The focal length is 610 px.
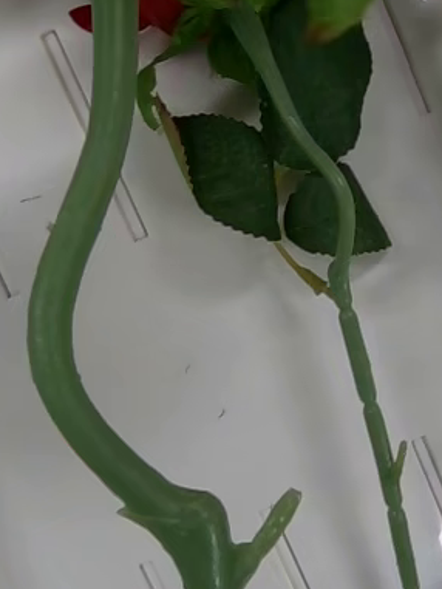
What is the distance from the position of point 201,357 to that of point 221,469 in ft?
0.129

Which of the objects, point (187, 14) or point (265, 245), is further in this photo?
point (265, 245)

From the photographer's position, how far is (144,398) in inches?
8.13

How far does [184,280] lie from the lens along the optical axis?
0.683ft

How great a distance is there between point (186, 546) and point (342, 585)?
5.84 inches

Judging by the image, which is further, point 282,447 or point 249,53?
point 282,447

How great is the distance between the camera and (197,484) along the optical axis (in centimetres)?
20.5

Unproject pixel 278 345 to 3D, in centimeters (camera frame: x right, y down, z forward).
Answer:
(2.0, 1.8, 20.8)

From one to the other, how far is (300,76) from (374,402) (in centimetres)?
10.7

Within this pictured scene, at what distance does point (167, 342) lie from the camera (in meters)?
0.207

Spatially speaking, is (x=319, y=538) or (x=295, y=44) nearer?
(x=295, y=44)

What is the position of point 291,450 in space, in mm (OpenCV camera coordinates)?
(24, 54, 206)

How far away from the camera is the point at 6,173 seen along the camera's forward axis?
8.23 inches

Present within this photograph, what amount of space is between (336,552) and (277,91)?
15.3cm

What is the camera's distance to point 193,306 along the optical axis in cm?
20.8

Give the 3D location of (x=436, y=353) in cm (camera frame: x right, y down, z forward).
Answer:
(7.5, 2.1, 20.9)

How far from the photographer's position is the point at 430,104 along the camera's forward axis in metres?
0.212

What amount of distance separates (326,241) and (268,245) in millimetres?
21

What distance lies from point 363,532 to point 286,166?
12.8 cm

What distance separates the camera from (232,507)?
0.205m

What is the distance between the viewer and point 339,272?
0.206m
